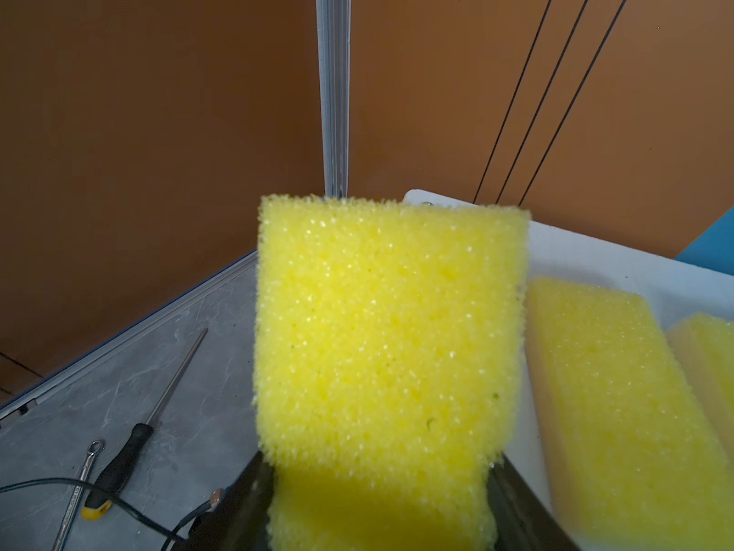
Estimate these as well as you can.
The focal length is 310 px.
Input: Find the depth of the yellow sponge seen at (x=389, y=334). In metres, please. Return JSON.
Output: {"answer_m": 0.069}
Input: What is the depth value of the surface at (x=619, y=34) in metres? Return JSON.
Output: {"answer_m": 0.310}
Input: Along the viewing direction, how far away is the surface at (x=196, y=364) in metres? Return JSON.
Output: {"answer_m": 0.518}
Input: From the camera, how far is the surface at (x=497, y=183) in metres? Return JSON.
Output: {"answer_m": 0.498}
